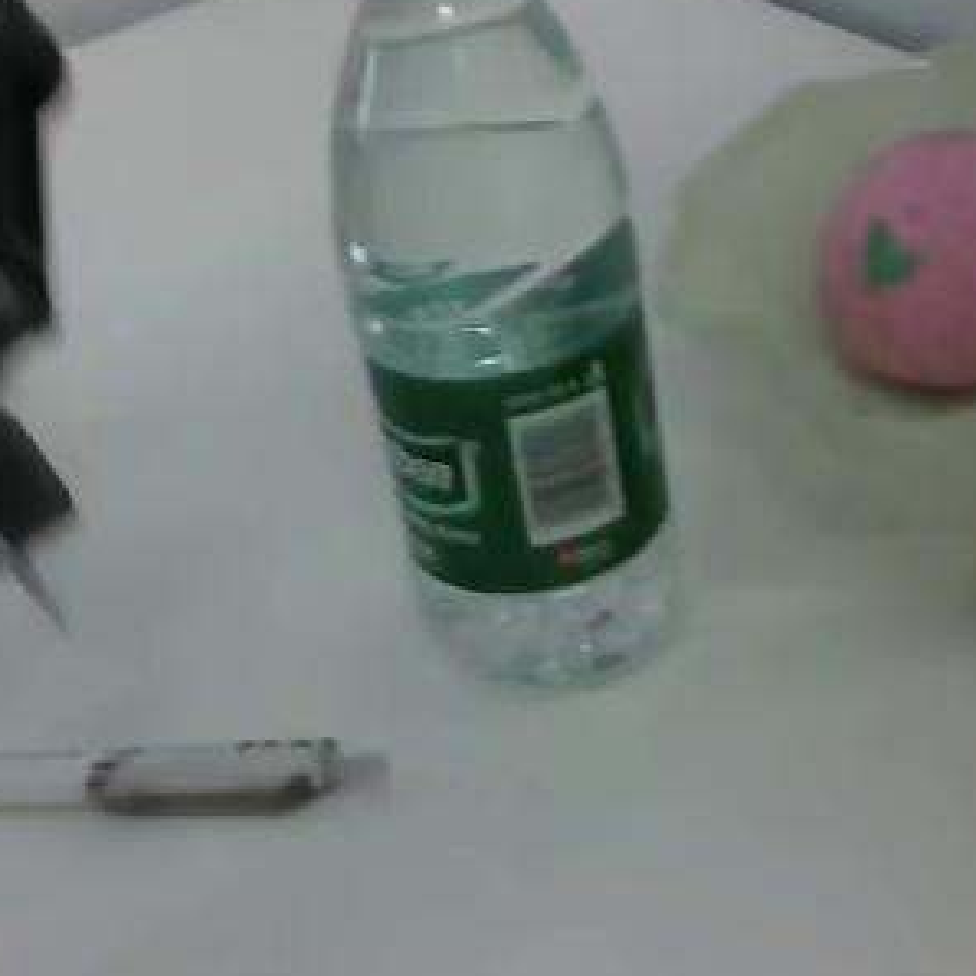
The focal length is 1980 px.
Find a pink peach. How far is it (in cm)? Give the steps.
Location: (957, 260)
Edges: (957, 132), (957, 391)
Apparent size = 391 - 132 = 259 px
True size ~ 6.3 cm
Depth = focal length * true size / apparent size = 1980 * 6.3 / 259 = 48.2 cm
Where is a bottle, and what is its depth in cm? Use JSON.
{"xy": [496, 286], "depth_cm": 37.8}
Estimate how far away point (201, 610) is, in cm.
48.9
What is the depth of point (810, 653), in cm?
43.1
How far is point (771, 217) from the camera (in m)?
0.514
